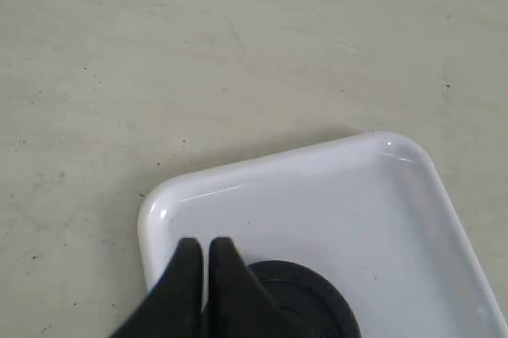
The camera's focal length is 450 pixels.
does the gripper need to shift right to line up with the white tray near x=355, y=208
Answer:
yes
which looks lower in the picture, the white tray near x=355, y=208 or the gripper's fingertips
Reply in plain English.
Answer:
In the picture, the gripper's fingertips appear lower than the white tray near x=355, y=208.
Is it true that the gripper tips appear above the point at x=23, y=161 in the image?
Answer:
No.
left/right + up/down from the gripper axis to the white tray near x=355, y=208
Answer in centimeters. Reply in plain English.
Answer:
The sideways and vertical offset from the gripper's axis to the white tray near x=355, y=208 is 9.4 centimeters to the right and 6.7 centimeters down.
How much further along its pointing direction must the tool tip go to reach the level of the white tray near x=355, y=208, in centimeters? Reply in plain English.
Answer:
The gripper's remaining advance to be level with the white tray near x=355, y=208 is 15.7 centimeters.
